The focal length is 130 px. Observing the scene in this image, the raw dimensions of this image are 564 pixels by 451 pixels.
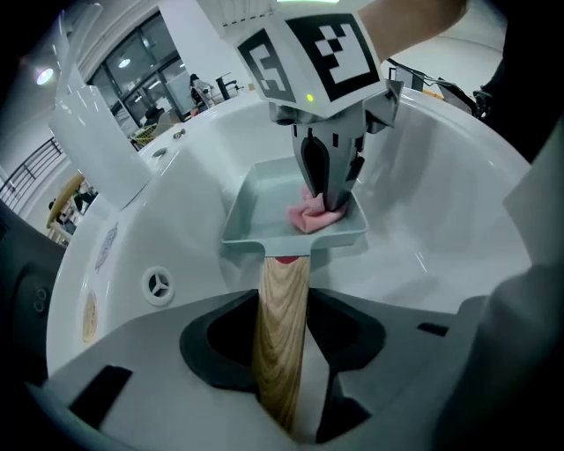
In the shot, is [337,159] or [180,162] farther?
[180,162]

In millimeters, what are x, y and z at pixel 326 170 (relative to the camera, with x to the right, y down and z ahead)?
(44, -55, 125)

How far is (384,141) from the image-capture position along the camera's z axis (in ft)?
0.53

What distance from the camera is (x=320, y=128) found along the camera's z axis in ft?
0.32

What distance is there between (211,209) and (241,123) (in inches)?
7.50

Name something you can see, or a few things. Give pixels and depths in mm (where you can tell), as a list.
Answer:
- pink mesh scrubber [310,212]
- pale green square pan [265,206]: 213 mm
- wooden handle [280,326]: 73 mm

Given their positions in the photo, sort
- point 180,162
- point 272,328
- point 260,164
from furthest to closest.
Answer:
point 260,164 > point 180,162 > point 272,328

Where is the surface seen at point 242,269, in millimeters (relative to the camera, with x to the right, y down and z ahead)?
(-53, 59, 166)

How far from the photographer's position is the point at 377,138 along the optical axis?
17.3 cm

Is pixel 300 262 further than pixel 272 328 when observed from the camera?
Yes

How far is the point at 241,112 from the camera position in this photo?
0.21m

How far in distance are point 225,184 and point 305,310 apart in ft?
0.73

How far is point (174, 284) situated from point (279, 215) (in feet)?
0.47

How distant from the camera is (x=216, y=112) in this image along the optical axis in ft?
0.69

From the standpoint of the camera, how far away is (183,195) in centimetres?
12.3

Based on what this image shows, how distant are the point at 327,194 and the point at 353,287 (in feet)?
0.40

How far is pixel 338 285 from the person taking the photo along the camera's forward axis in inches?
5.95

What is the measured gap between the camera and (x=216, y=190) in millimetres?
187
